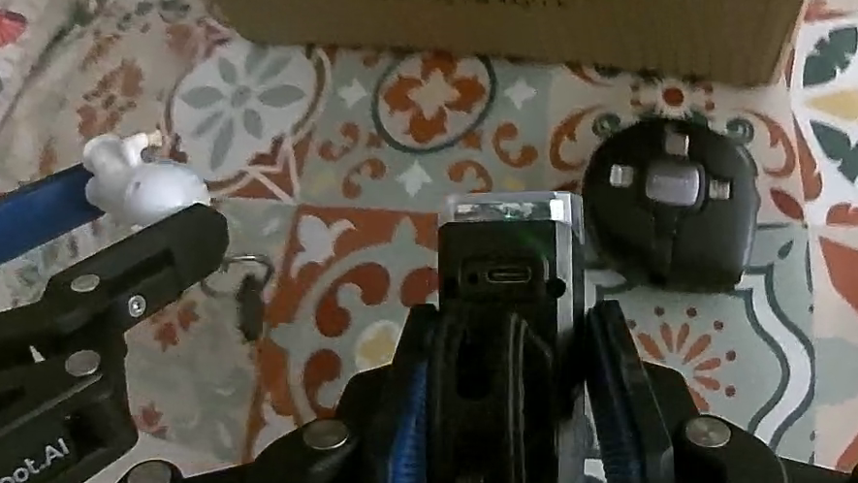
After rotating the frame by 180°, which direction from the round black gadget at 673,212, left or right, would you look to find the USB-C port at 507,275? Right
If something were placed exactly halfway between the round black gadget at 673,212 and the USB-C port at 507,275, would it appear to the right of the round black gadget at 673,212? No
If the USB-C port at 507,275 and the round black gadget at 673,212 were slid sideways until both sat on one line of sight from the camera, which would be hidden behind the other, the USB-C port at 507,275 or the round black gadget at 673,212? The round black gadget
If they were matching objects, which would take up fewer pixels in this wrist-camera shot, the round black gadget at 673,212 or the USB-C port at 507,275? The round black gadget
